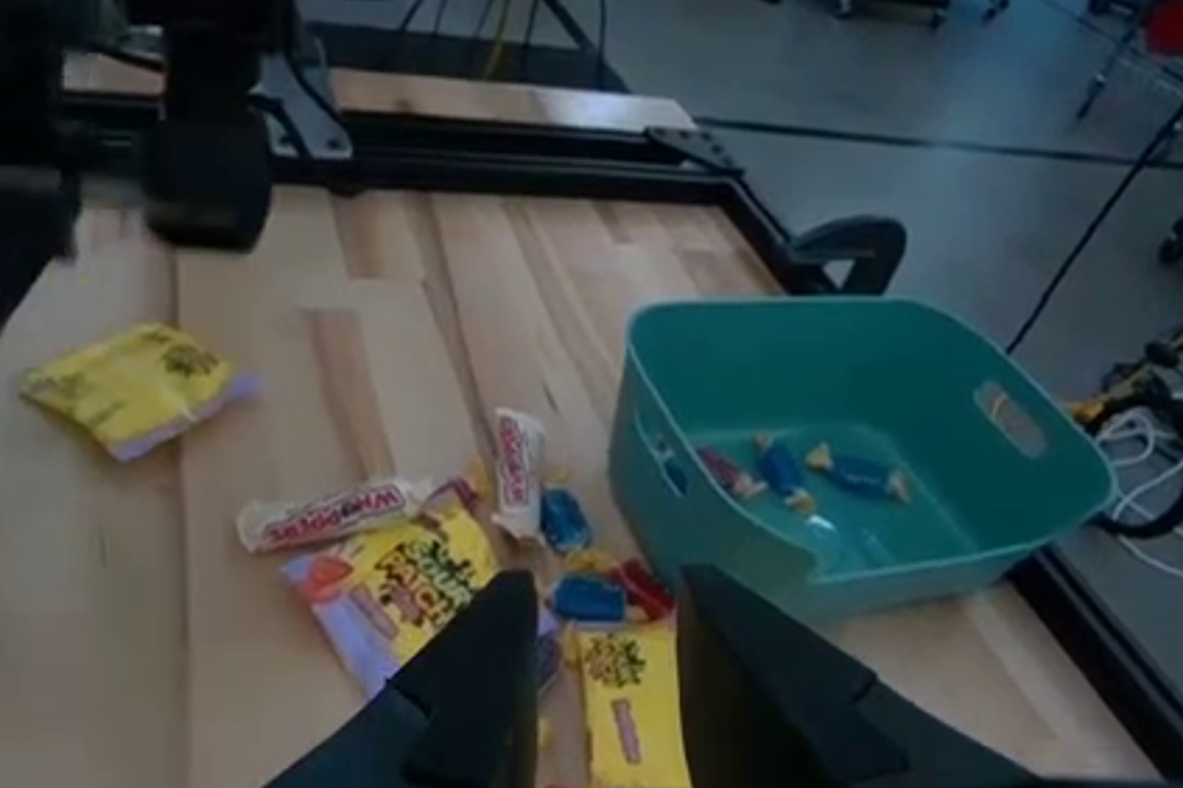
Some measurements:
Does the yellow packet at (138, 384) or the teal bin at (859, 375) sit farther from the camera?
teal bin

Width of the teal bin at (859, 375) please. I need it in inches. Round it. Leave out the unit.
9

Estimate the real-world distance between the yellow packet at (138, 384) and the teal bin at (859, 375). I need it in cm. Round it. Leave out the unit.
36

